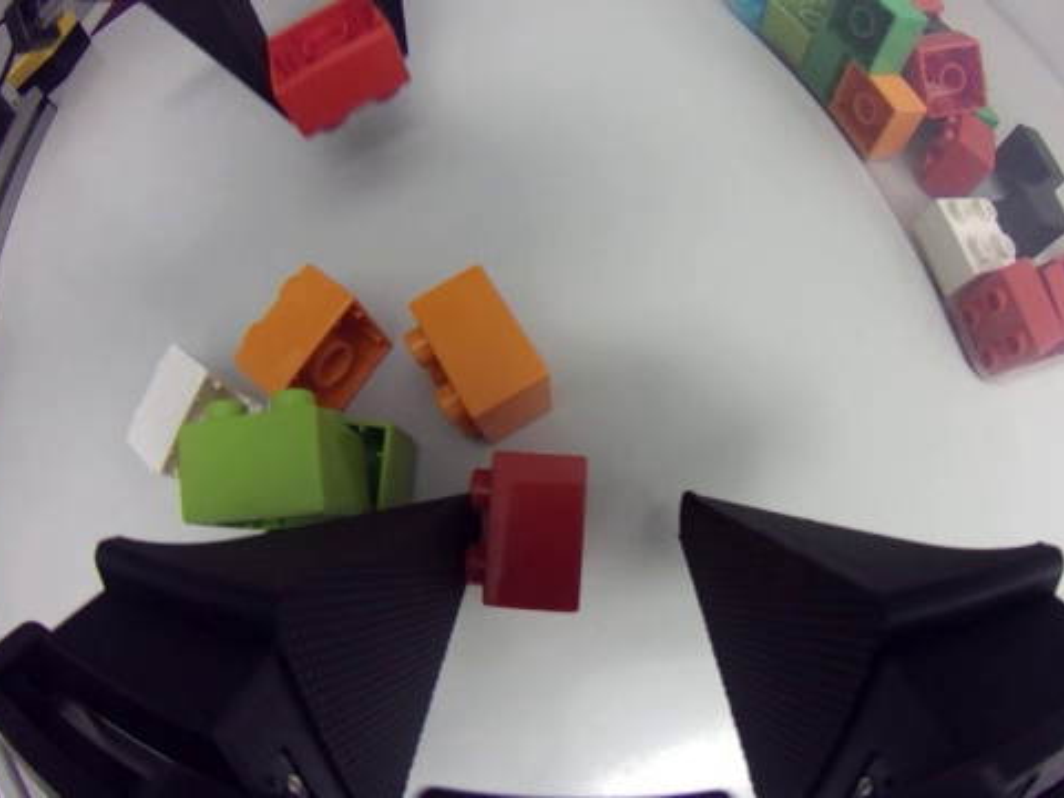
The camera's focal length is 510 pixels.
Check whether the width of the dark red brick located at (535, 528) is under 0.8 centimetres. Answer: No.
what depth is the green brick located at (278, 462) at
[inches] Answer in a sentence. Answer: Relative to the camera, the green brick located at (278, 462) sits at a depth of 2.9 inches.
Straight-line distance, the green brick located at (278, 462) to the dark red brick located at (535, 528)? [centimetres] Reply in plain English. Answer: Straight-line distance, the green brick located at (278, 462) to the dark red brick located at (535, 528): 5.0 centimetres.
